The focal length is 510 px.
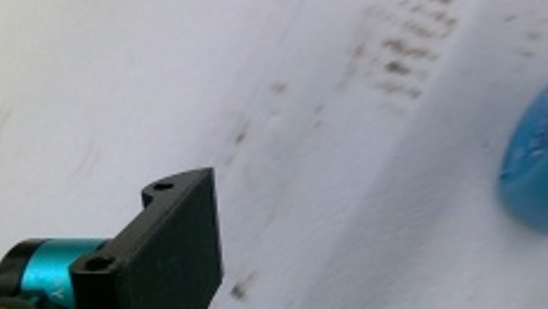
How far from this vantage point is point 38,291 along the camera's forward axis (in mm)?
80

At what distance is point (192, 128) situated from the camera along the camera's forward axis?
0.894 feet

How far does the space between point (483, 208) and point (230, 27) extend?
0.526ft

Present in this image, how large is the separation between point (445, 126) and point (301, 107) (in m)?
0.073

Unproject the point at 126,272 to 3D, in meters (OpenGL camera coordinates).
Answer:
(-0.019, -0.016, -0.071)

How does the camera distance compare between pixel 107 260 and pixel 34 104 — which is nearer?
pixel 107 260

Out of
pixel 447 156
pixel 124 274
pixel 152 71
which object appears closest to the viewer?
pixel 124 274

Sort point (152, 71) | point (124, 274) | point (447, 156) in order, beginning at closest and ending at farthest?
point (124, 274)
point (447, 156)
point (152, 71)

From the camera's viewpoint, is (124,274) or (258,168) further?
(258,168)

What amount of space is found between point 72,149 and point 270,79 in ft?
0.353

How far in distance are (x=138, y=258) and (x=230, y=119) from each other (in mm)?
198

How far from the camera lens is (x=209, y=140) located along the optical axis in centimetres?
26.9

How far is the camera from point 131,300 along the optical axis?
7.2 cm

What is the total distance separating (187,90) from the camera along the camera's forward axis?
10.93 inches

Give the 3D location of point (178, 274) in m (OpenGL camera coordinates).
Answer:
(-0.016, -0.020, -0.089)

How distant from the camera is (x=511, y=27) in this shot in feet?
0.827

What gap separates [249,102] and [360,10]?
7.5 centimetres

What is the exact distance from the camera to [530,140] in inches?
7.80

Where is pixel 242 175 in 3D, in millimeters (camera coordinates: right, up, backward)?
(-15, -11, -262)

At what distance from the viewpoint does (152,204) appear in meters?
0.095

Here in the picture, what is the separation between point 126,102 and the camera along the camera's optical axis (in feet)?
0.927

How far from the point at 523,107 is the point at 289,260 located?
0.455ft
